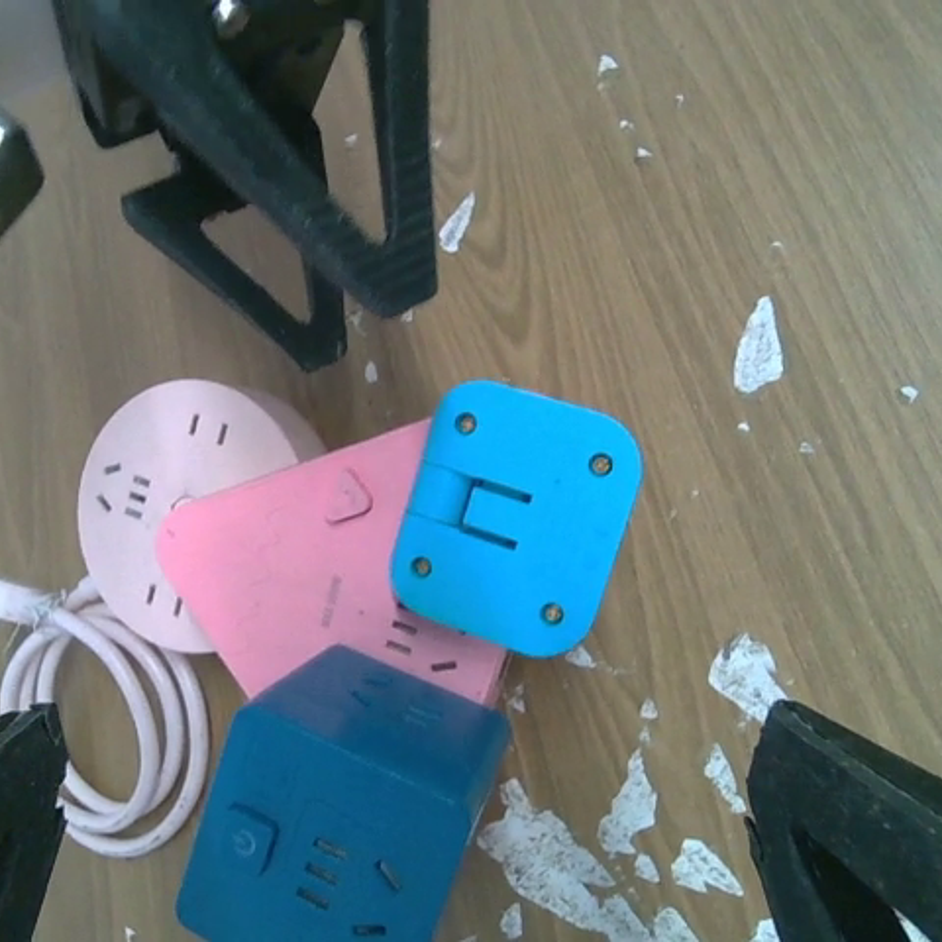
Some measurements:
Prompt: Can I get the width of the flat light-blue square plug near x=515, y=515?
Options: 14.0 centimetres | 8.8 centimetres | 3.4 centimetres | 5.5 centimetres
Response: 5.5 centimetres

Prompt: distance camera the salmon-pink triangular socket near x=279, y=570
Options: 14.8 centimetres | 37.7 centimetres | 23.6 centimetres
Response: 23.6 centimetres

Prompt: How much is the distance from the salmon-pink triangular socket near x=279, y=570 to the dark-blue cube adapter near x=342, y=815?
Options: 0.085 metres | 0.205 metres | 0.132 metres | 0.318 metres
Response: 0.085 metres

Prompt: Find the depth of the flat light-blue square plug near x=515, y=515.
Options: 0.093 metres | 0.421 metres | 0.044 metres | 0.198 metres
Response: 0.198 metres

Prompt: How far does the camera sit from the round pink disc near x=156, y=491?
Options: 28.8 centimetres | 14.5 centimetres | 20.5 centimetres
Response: 28.8 centimetres

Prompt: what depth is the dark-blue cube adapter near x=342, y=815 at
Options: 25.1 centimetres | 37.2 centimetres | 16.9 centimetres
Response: 16.9 centimetres

